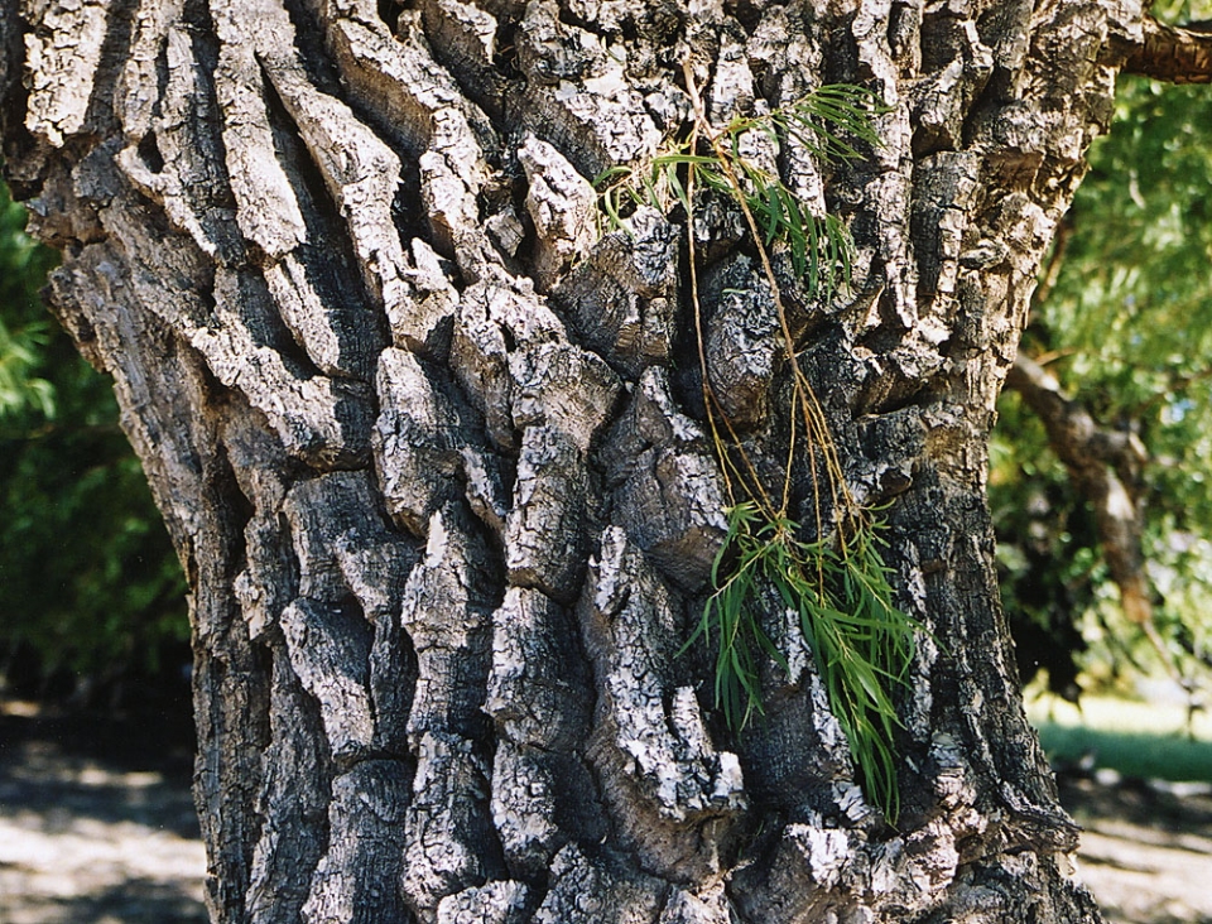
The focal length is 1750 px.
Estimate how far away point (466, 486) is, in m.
1.417
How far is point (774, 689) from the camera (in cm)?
136.8
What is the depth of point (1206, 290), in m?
3.000
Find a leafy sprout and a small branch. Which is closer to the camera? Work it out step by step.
Leafy sprout: pixel (761, 516), depth ≈ 139.8 cm
Small branch: pixel (1095, 476), depth ≈ 295.5 cm
Comparison: 139.8 < 295.5
Answer: leafy sprout
